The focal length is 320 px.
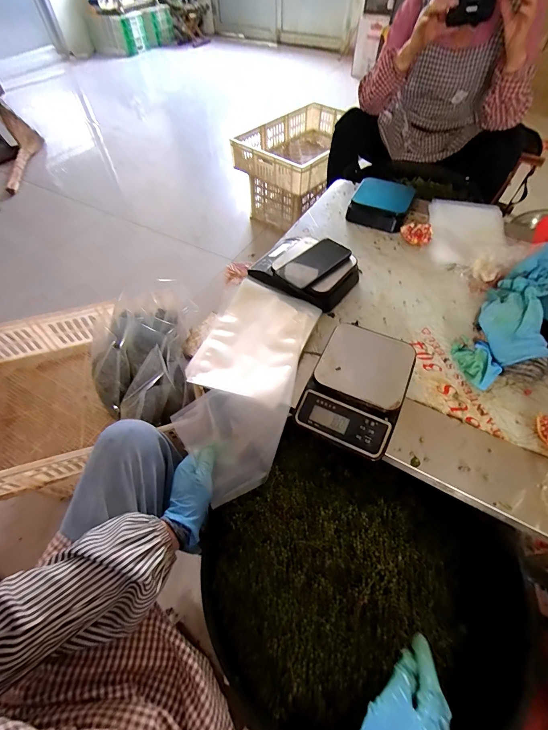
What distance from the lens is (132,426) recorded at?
496mm

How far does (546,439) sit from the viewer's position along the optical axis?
0.501m

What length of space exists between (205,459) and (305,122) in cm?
184.3

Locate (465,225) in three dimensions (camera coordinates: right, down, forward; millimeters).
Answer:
(502, -366, 841)

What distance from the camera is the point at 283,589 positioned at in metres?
0.454

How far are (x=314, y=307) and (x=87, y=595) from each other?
0.575m

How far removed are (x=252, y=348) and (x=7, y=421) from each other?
2.034 ft

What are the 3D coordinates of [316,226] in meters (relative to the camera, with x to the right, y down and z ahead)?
(0.116, -0.374, 0.868)

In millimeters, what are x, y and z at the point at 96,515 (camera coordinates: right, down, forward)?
(-238, 202, 430)

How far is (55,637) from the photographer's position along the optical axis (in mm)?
336

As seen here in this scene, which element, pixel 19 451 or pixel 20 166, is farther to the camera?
pixel 20 166

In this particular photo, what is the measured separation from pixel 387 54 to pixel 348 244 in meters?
0.661

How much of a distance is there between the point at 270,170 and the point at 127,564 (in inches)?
59.91

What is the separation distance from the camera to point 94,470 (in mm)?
455

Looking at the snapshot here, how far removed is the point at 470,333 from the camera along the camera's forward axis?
636mm

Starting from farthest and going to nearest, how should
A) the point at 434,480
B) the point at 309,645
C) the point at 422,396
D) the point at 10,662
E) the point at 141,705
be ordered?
the point at 422,396
the point at 434,480
the point at 309,645
the point at 141,705
the point at 10,662

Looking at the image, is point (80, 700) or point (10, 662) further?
point (80, 700)

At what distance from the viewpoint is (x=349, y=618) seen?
43.3cm

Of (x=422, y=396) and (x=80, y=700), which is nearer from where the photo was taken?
(x=80, y=700)

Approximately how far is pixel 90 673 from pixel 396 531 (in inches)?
17.70

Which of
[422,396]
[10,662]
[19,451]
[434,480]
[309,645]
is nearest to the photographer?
[10,662]

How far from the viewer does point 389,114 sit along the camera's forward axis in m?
1.188

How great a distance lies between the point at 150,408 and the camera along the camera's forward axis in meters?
0.616
